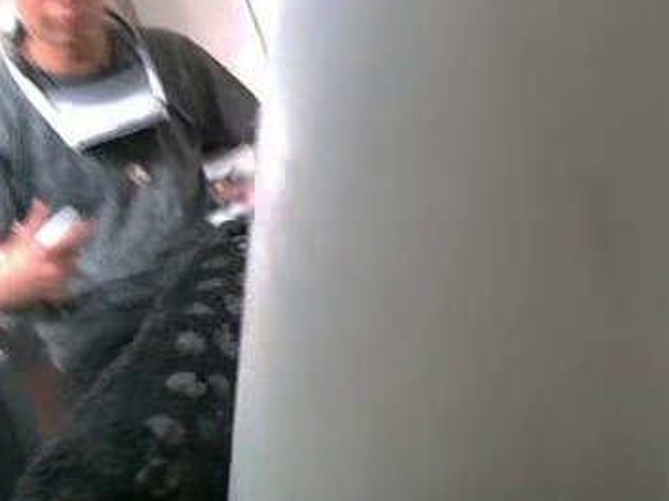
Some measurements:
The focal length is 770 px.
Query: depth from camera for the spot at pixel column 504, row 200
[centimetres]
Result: 5.0cm.
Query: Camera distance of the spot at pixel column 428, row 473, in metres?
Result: 0.055m.
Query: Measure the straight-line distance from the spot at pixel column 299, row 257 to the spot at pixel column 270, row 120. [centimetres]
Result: 1.0cm.
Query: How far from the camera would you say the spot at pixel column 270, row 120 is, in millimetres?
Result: 57mm.
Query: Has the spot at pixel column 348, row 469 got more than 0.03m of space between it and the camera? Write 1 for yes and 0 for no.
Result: 1
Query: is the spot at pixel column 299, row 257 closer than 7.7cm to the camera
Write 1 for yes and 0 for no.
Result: 1
